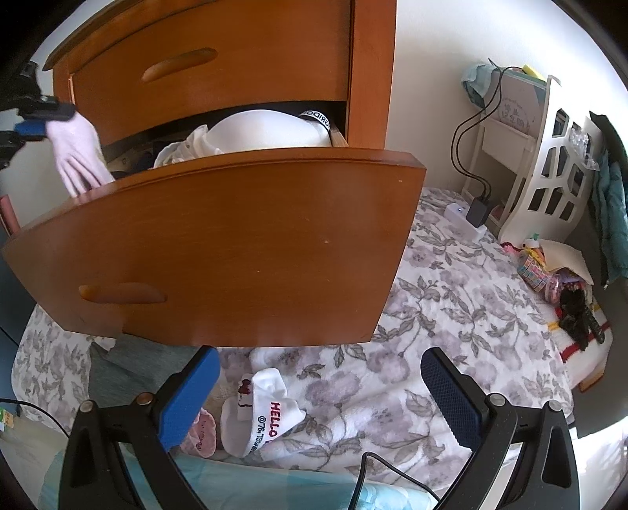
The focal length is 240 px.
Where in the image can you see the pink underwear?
(79, 153)

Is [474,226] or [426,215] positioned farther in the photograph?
[426,215]

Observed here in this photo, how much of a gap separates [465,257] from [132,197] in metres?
0.528

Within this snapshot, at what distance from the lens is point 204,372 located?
0.287 ft

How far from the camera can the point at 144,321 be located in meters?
0.152

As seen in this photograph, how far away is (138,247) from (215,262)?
46mm

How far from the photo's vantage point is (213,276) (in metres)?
0.122

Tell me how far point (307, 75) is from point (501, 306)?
0.469m

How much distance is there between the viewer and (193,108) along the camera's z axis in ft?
0.649

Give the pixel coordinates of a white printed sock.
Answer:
(267,416)

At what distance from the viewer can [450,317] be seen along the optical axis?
33.9cm

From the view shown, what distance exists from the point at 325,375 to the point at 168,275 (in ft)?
0.746

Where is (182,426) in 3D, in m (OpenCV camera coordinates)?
(-0.048, 0.054, 0.064)

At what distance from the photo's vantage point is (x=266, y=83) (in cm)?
19.2

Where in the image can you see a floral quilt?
[451, 306]

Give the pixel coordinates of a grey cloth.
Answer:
[134, 365]

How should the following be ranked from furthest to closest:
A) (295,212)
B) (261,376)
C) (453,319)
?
(453,319) > (261,376) > (295,212)

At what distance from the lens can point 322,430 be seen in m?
0.223

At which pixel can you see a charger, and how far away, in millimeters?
(479,212), 439 millimeters

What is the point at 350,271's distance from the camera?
0.125m

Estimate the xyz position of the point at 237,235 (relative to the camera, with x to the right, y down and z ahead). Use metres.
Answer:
(-0.036, -0.019, 0.103)

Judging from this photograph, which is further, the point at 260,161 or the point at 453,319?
the point at 453,319
